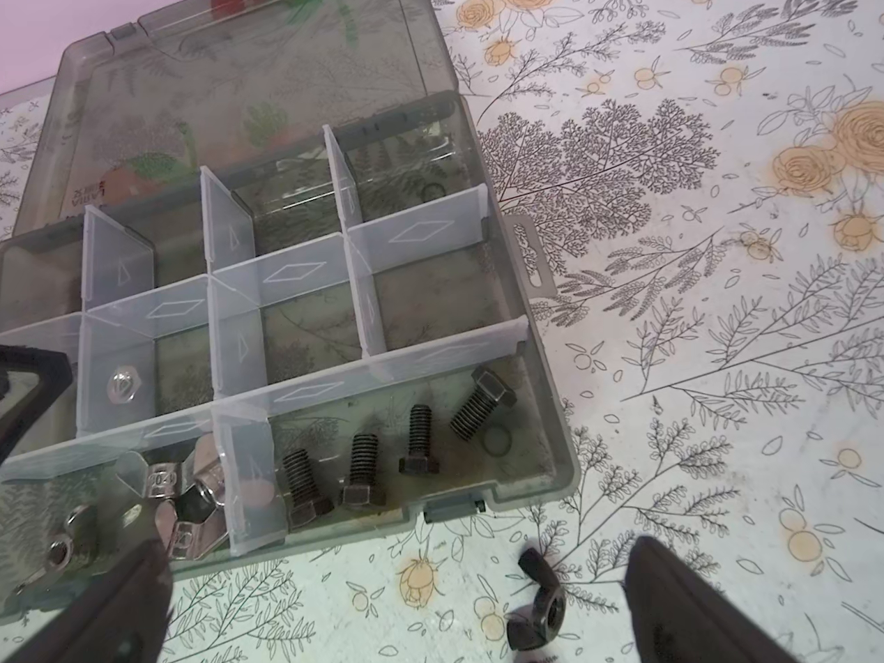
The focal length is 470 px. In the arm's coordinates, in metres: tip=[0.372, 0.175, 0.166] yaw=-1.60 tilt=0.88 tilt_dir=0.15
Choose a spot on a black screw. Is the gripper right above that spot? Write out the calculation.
Black screw: pixel (413, 463)
Where the gripper would land: (461, 532)
Offset right in the image ≈ -0.020 m
Offset up in the image ≈ 0.029 m
Image right, in the arm's axes = (cos(yaw), sin(yaw)) = (cos(-1.60), sin(-1.60)) = (-0.029, -1.000)
Image up, in the arm's axes = (-sin(yaw), cos(yaw)) = (1.000, -0.029)
Move = offset right * image right + offset up * image up = -0.020 * (-0.029, -1.000) + 0.029 * (1.000, -0.029) = (0.030, 0.019) m
Target = tip + move = (0.372, 0.175) + (0.030, 0.019) = (0.402, 0.194) m
Length of the move = sqrt(0.030^2 + 0.019^2) = 0.036 m
Lined up (within 0.02 m)? 0.036 >= 0.02, so no
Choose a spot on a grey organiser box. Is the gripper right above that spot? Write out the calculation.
Grey organiser box: pixel (292, 295)
Where the gripper would land: (461, 532)
Offset right in the image ≈ -0.093 m
Offset up in the image ≈ 0.122 m
Image right, in the arm's axes = (cos(yaw), sin(yaw)) = (cos(-1.60), sin(-1.60)) = (-0.029, -1.000)
Image up, in the arm's axes = (-sin(yaw), cos(yaw)) = (1.000, -0.029)
Move = offset right * image right + offset up * image up = -0.093 * (-0.029, -1.000) + 0.122 * (1.000, -0.029) = (0.125, 0.089) m
Target = tip + move = (0.372, 0.175) + (0.125, 0.089) = (0.497, 0.264) m
Length of the move = sqrt(0.125^2 + 0.089^2) = 0.153 m
Lined up (within 0.02 m)? 0.153 >= 0.02, so no
